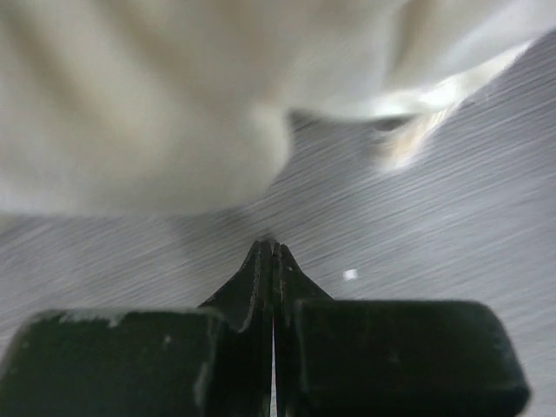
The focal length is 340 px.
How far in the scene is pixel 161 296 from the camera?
164mm

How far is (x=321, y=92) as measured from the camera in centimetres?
13.7

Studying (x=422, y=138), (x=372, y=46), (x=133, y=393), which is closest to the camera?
(x=133, y=393)

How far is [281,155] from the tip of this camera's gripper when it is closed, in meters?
0.04

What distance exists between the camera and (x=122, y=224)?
0.16 m

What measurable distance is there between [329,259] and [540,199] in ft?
0.32

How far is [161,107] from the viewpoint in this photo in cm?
13.7

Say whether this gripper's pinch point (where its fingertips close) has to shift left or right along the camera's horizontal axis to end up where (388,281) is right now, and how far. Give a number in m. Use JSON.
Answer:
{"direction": "right", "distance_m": 0.055}

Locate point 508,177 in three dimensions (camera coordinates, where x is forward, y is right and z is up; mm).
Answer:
(151, 103, 15)

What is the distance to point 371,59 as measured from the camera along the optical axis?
0.430 ft

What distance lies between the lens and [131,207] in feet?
0.51

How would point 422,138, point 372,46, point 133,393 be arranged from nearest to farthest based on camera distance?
1. point 133,393
2. point 372,46
3. point 422,138

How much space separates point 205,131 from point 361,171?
0.229ft

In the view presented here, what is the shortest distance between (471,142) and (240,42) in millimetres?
107

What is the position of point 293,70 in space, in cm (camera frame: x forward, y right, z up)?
(13.1, 0.6, 5.4)

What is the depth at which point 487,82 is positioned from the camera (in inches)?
5.67

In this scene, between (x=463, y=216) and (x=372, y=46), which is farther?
(x=463, y=216)

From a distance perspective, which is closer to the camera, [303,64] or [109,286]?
[303,64]

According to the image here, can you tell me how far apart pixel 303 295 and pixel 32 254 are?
145 mm

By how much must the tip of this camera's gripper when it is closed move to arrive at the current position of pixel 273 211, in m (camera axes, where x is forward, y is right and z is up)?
(0.007, 0.001, 0.018)

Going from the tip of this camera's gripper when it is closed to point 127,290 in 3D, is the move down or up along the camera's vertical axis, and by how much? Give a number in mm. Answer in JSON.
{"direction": "down", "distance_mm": 20}

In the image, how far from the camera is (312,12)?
122 mm

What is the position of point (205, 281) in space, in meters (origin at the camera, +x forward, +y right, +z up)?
(0.162, -0.035, -0.034)

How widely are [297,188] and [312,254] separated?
3.2 cm

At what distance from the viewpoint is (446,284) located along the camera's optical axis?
15.9 centimetres

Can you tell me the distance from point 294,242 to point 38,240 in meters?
0.12

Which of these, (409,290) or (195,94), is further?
(409,290)
